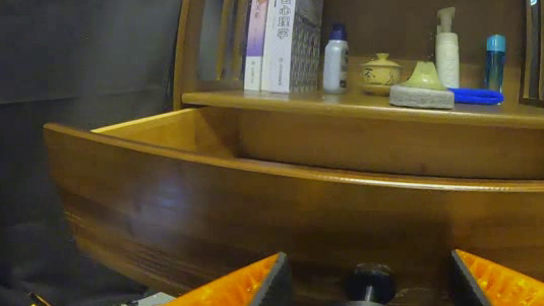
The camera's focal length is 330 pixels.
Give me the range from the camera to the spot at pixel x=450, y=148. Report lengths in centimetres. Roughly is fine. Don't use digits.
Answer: Forty centimetres
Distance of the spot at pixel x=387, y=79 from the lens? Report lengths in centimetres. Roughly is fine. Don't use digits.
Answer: Fifty-two centimetres
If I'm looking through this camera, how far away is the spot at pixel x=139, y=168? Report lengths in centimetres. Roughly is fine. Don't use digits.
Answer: Nineteen centimetres
